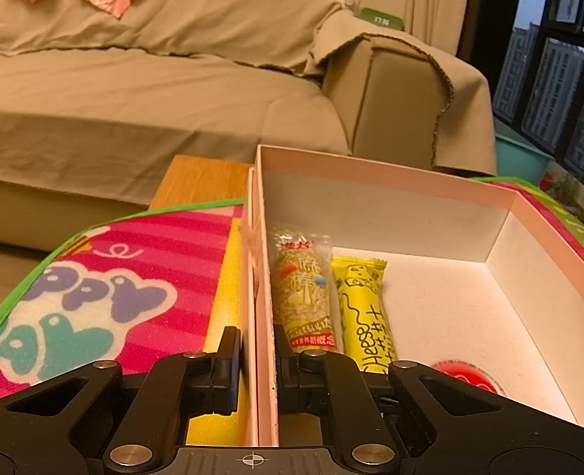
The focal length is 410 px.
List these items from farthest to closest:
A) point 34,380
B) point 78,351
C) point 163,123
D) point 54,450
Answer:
point 163,123, point 78,351, point 34,380, point 54,450

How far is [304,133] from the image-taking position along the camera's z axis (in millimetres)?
761

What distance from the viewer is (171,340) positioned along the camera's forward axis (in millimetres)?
181

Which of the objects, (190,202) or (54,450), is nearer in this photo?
(54,450)

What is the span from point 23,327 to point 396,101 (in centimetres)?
69.4

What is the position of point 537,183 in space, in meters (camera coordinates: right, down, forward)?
(0.940, -0.202, 1.355)

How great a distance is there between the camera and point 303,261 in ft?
0.71

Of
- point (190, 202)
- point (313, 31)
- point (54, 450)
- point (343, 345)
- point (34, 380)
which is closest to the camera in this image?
point (54, 450)

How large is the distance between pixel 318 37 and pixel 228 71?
282 millimetres

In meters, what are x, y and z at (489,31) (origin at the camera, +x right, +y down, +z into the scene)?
(0.586, -0.588, 0.985)

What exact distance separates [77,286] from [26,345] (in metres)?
0.05

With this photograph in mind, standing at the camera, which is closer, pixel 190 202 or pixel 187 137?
pixel 190 202

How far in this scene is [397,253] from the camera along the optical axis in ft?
0.93

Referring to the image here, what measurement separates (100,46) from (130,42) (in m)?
0.11

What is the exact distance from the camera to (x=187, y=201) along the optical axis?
31.2cm

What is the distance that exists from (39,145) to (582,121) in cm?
312.1

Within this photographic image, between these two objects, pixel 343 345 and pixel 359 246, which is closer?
pixel 343 345

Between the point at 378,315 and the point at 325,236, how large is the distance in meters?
0.08

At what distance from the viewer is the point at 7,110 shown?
65.9 cm

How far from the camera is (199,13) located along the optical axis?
44.10 inches

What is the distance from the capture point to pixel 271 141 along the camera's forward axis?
73.3 centimetres

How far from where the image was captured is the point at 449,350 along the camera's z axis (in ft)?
0.70

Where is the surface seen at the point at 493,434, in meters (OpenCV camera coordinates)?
(0.037, 0.035, 0.061)
